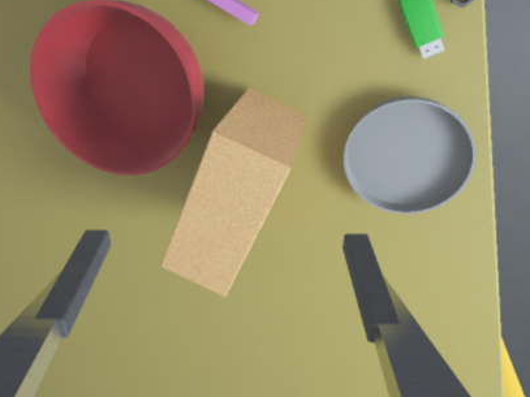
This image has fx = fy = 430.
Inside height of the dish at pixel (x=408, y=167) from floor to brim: 1.1 cm
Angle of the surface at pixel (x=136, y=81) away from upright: 90 deg
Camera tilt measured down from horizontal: 59 deg
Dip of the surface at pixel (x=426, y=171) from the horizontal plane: 0 deg
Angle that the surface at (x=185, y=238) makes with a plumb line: 90 deg
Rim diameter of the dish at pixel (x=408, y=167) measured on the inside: 8.8 cm
